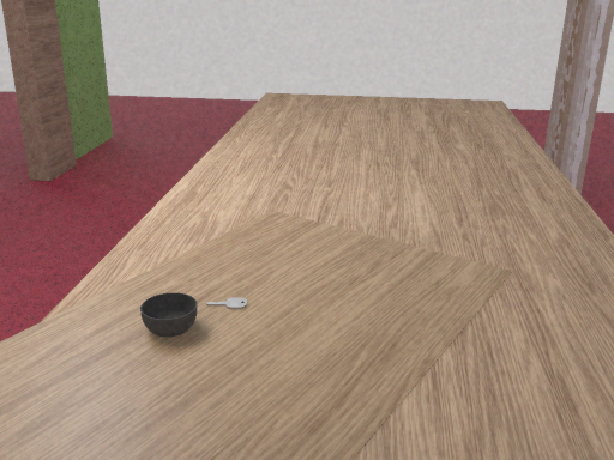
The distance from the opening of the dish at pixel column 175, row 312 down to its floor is 21 millimetres.
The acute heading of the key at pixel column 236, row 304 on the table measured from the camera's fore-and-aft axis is 88 deg.
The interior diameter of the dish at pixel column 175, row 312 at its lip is 58 millimetres.
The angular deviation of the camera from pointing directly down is 68 deg.
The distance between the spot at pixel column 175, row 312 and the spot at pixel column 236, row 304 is 72 millimetres.
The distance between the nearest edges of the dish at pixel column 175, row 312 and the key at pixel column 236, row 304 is 32 millimetres.
